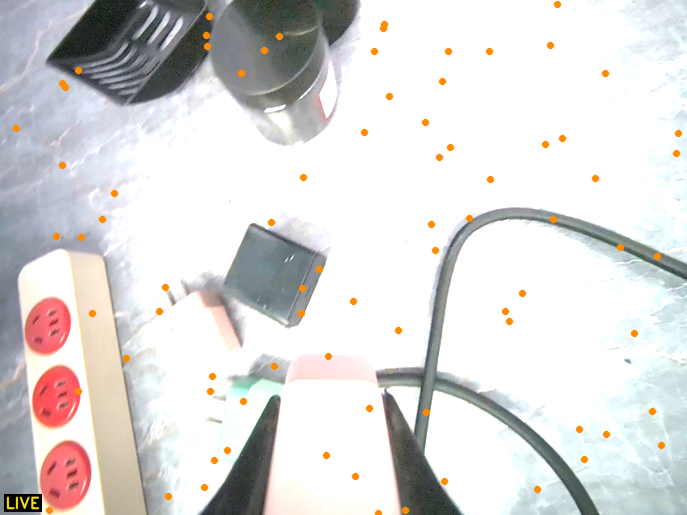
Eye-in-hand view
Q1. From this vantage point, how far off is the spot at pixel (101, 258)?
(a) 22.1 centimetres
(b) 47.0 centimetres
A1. a

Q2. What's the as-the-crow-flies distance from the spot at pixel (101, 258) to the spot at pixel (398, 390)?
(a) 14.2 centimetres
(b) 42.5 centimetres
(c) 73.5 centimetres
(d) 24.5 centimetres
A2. d

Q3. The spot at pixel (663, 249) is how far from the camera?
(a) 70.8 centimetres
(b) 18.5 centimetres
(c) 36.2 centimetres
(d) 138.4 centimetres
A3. b

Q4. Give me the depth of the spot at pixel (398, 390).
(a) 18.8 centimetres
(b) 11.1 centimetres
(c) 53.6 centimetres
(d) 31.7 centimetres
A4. a

